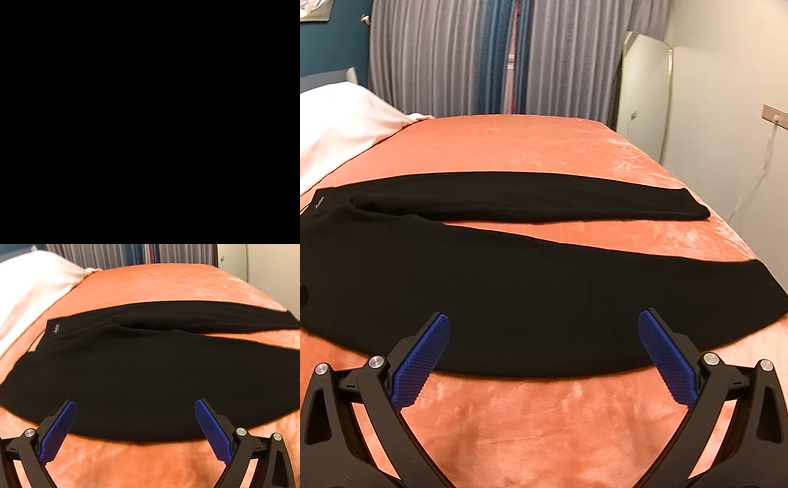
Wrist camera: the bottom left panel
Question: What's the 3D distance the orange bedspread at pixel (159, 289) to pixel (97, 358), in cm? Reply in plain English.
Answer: The estimated distance from pixel (97, 358) to the orange bedspread at pixel (159, 289) is 45.8 cm.

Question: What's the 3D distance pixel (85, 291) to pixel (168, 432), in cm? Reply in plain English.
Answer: The estimated distance from pixel (168, 432) to pixel (85, 291) is 80.2 cm.

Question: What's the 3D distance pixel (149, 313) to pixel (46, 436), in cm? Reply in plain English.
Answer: The estimated distance from pixel (46, 436) to pixel (149, 313) is 31.7 cm.

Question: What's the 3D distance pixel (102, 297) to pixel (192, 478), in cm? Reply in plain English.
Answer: The estimated distance from pixel (192, 478) to pixel (102, 297) is 65.4 cm.

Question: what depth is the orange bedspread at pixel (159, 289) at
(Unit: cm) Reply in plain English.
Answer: Relative to the camera, the orange bedspread at pixel (159, 289) sits at a depth of 56.8 cm.

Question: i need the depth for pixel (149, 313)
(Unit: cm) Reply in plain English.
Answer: Pixel (149, 313) sits 32.9 cm from the camera.

